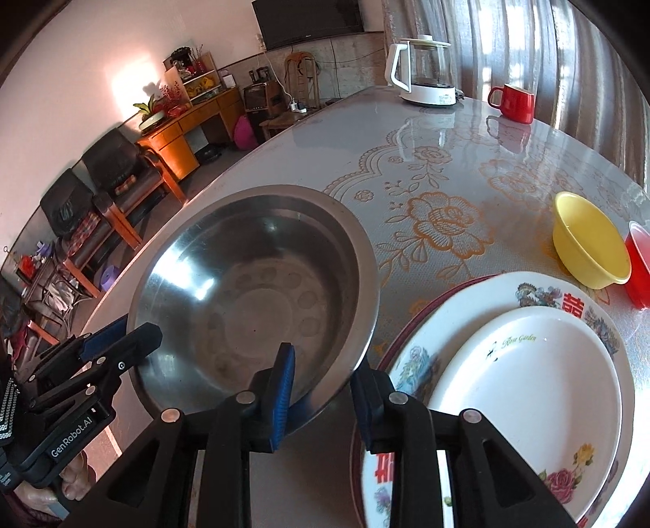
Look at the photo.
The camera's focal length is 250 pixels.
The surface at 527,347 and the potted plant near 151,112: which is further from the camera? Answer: the potted plant near 151,112
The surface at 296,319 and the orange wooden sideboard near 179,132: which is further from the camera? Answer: the orange wooden sideboard near 179,132
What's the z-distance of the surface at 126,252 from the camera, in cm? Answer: 181.8 centimeters
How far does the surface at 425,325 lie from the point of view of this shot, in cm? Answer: 11.5 centimeters
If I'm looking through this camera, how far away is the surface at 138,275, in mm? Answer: 259 millimeters
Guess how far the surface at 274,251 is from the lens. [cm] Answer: 18.7 centimeters
